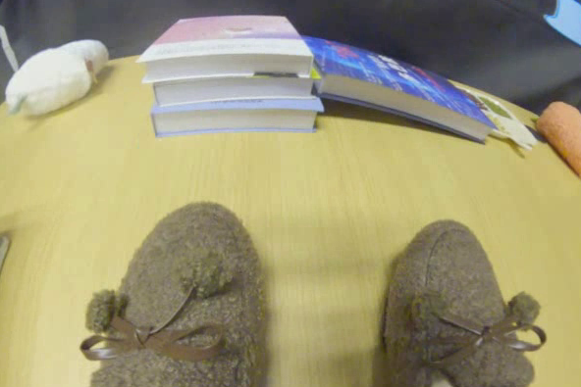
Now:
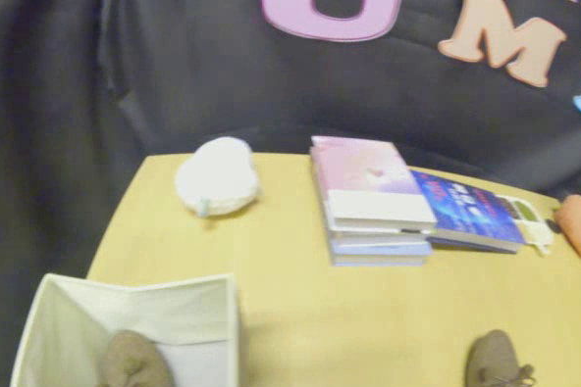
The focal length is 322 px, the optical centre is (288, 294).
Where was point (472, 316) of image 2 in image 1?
[402, 216]
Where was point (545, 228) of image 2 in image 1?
[523, 129]
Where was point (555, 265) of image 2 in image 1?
[543, 172]
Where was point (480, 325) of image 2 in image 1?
[414, 225]
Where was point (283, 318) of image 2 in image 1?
[56, 218]
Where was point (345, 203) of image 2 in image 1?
[169, 50]
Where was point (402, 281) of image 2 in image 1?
[270, 154]
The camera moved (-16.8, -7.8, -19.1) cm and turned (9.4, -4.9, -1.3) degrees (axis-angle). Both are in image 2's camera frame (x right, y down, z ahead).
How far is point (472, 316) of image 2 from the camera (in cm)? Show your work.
In image 1: (402, 216)
Lens distortion: too large to triangulate
Depth by eye: about 44.9 cm
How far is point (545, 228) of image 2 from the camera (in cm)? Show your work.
In image 1: (523, 129)
Lens distortion: too large to triangulate
Depth by eye: about 59.0 cm
